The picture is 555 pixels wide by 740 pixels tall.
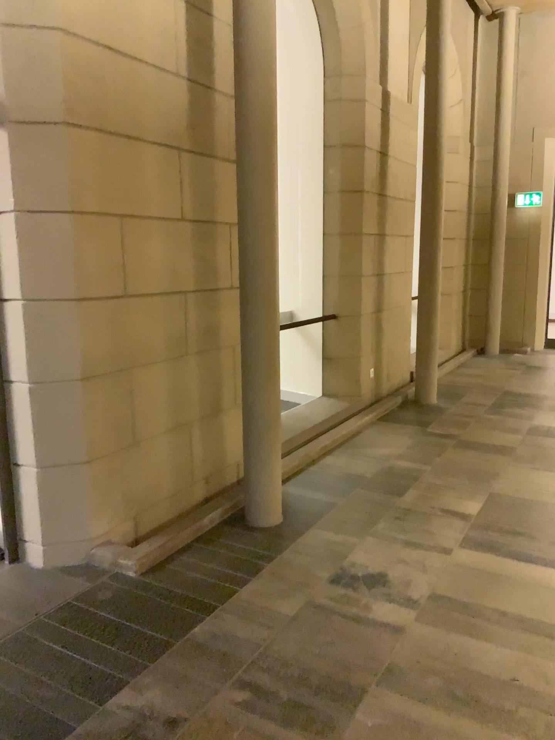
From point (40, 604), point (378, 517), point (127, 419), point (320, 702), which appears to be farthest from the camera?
point (378, 517)

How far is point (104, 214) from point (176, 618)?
1.89m

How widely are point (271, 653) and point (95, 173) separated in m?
2.26

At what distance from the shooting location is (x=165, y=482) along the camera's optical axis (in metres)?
3.58

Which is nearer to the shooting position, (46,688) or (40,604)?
(46,688)

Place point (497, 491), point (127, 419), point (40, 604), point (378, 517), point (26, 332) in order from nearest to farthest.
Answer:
point (40, 604) → point (26, 332) → point (127, 419) → point (378, 517) → point (497, 491)

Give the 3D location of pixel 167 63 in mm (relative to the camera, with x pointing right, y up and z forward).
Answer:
(-581, 1595, 3299)

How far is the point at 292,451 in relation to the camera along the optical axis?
4.53 m

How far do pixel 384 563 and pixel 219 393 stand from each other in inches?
57.1

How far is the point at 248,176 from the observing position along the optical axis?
3.15 meters

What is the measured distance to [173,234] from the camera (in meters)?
3.46

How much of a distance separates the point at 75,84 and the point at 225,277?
1.36m

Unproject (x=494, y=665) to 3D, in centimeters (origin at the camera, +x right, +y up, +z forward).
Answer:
(81, -113, 230)

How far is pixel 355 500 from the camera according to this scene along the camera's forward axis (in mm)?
3809

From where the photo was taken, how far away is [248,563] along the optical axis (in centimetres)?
304

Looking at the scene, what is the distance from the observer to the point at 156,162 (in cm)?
330

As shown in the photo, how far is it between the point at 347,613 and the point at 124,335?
1.72 m

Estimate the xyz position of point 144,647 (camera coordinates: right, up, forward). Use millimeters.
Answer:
(-509, -1103, 2383)

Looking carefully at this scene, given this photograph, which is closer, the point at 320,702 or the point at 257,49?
the point at 320,702

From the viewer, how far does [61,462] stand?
2992 mm

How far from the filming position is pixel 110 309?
3100 millimetres

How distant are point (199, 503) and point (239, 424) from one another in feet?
2.09

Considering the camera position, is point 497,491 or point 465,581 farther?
point 497,491
